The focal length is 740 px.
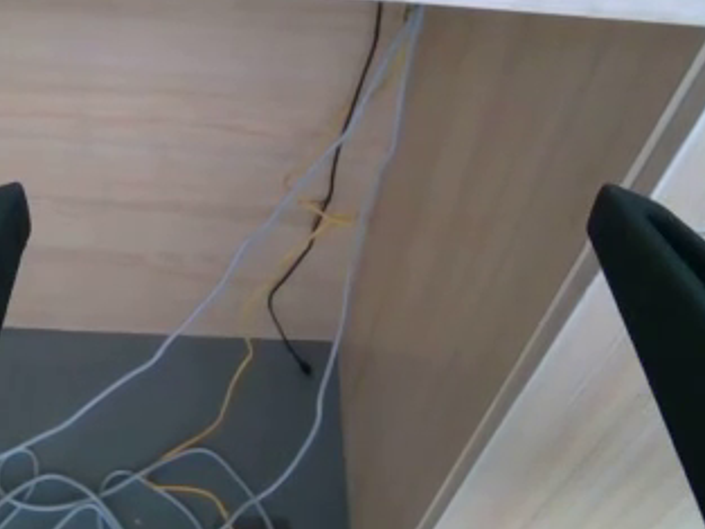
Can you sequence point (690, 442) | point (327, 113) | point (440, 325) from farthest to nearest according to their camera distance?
point (327, 113) > point (440, 325) > point (690, 442)

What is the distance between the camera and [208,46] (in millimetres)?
892

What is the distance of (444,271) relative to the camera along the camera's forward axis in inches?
29.87

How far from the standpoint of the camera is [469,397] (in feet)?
2.228

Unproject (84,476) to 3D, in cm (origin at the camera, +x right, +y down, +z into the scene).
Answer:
(-41.2, 32.6, 113.8)

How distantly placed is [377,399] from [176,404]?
1.272 ft

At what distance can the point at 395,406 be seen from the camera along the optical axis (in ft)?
3.031

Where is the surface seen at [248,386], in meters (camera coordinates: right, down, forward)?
(-0.175, 0.204, 1.270)

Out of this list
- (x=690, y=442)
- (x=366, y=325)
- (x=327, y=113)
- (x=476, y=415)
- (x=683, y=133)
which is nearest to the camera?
(x=690, y=442)

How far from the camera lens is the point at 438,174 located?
788 mm

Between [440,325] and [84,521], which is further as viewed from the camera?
[84,521]

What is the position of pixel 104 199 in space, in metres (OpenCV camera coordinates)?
(-0.359, -0.095, 1.065)

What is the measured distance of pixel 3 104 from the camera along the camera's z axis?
0.928 m

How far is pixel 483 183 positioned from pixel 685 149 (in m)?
0.272

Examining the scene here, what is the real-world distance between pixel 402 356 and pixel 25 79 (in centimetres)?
57.7

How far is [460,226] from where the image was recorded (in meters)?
0.717

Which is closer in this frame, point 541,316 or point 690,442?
point 690,442

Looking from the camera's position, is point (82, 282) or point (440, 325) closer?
point (440, 325)

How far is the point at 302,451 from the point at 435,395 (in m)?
0.500

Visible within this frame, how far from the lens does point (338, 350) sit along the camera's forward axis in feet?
4.292

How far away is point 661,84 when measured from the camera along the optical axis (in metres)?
0.409

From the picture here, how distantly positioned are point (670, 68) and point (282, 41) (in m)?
0.574

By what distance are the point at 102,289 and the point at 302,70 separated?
532mm
